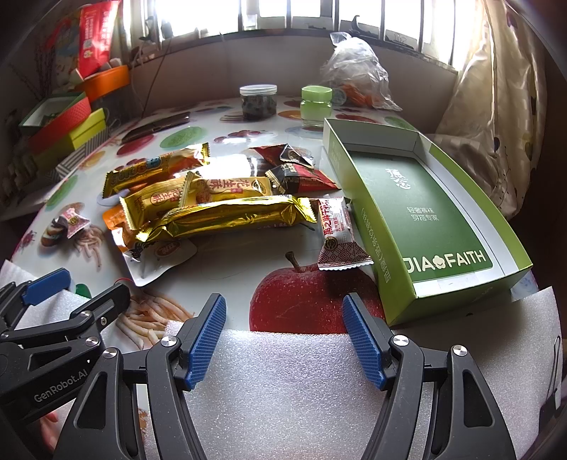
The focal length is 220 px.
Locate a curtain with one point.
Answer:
(503, 106)

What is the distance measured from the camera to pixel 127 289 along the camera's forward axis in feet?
0.39

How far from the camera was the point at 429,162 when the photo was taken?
232 mm

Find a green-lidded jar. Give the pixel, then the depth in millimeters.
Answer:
(316, 106), 305 millimeters

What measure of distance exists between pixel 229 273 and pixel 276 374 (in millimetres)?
72

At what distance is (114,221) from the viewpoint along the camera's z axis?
0.17 m

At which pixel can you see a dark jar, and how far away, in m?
[258, 101], 0.336 m

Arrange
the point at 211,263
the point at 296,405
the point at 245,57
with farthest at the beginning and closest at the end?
the point at 245,57
the point at 211,263
the point at 296,405

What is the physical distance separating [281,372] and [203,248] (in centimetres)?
10.2

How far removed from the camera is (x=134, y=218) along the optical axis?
14.6 centimetres

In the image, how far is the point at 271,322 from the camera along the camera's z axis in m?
0.12

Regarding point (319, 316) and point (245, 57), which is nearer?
point (319, 316)

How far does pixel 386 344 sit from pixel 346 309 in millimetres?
41

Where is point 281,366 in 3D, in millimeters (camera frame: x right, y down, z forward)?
(0, 62, 94)

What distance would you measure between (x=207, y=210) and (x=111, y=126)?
2.214 feet

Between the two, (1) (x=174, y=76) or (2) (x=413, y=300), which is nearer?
(2) (x=413, y=300)

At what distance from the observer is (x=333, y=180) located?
20.8 centimetres

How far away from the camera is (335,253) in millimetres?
135

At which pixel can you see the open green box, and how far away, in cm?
(425,212), 17.4 cm

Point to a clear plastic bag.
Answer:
(354, 71)

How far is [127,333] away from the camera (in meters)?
0.10

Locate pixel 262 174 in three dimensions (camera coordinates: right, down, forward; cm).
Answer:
(-1.9, -6.2, 19.9)
